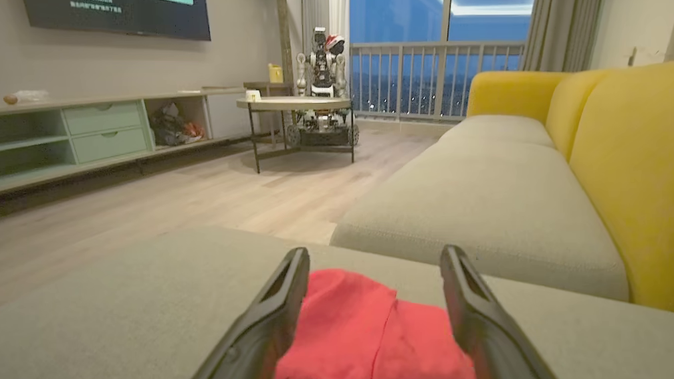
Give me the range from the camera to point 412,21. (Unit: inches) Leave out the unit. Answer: 128.3
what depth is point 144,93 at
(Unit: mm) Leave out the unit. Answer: 2272
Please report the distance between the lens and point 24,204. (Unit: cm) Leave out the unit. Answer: 180.9
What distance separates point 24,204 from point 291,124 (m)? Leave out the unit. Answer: 1.714
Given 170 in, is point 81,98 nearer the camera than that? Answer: Yes
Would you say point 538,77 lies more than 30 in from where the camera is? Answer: Yes
